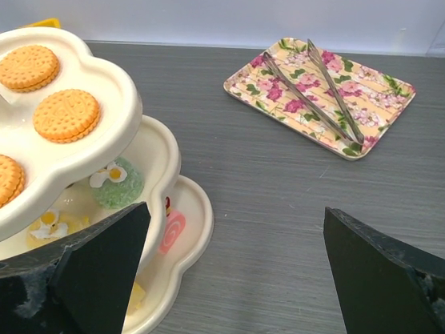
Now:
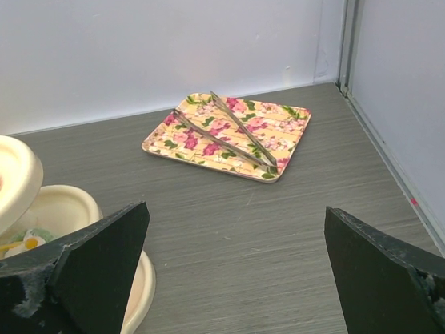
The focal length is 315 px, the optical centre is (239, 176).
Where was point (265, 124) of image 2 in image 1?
[359, 92]
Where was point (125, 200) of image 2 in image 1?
[197, 138]
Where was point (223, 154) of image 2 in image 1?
[306, 115]
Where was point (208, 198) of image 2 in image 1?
[280, 159]
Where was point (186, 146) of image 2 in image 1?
[268, 96]
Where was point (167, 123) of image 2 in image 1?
[254, 65]
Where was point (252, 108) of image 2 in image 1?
[349, 69]
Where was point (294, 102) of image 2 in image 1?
[399, 74]
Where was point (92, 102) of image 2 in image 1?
[181, 24]
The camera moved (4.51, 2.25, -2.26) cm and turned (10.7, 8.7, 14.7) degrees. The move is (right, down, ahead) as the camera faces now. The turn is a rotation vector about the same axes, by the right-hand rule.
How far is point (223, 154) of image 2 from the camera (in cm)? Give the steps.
Same point in image 1: (306, 115)
Lens distortion: small
Corrected for the turn = (306, 115) rotated by (-10.7, -8.7, -14.7) degrees = (247, 166)
Parallax in x = 247 - 223 = 24 px
Pixels from centre = 247 - 239 = 8 px
Depth = (focal length · move right - pixels from centre · move ahead) / parallax = (315 · 4.51 - 8 · (-2.26)) / 24 = (1420.65 - (-18.08)) / 24 = 1438.73 / 24 = 59.9 cm
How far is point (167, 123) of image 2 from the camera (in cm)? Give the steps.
Same point in image 1: (254, 65)
Lens distortion: small
Corrected for the turn = (254, 65) rotated by (-10.7, -8.7, -14.7) degrees = (186, 132)
Parallax in x = 186 - 167 = 19 px
Pixels from centre = 186 - 239 = -53 px
Depth = (focal length · move right - pixels from centre · move ahead) / parallax = (315 · 4.51 - (-53) · (-2.26)) / 19 = (1420.65 - 119.78) / 19 = 1300.87 / 19 = 68.5 cm
